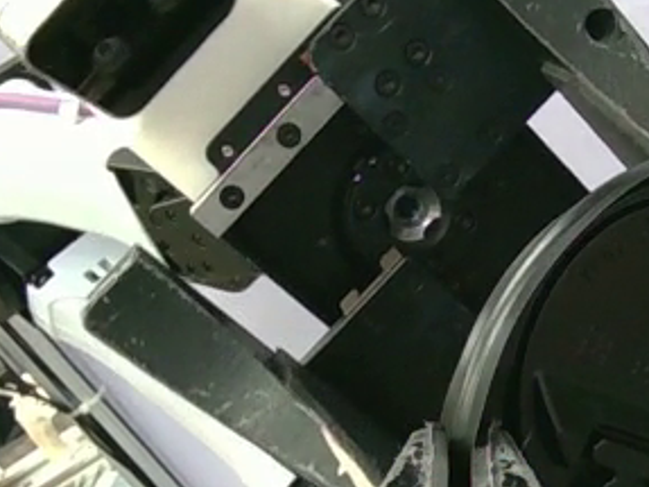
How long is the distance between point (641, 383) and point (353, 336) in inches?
3.74

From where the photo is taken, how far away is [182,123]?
24.2 centimetres

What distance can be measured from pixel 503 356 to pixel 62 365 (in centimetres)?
75.4

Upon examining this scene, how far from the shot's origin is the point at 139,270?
22.2cm

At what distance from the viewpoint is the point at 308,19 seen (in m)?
0.24

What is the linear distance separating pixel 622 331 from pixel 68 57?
12.9cm

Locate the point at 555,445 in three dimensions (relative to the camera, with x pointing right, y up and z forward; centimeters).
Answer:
(3.8, -3.3, 15.6)

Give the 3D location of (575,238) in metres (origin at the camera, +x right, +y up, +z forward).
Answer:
(0.036, 0.001, 0.139)

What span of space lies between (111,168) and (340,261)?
0.618 feet

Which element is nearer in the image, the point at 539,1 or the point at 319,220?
the point at 539,1

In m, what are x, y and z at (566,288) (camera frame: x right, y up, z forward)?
(0.038, -0.007, 0.151)

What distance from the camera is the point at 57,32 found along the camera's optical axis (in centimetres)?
21.2

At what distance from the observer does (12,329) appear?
32.10 inches

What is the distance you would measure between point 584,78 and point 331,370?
93mm

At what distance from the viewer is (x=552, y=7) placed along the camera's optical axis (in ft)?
0.70

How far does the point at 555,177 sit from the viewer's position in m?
0.26

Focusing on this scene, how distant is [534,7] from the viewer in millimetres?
213

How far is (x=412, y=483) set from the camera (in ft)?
0.37

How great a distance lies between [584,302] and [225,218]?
4.28 inches
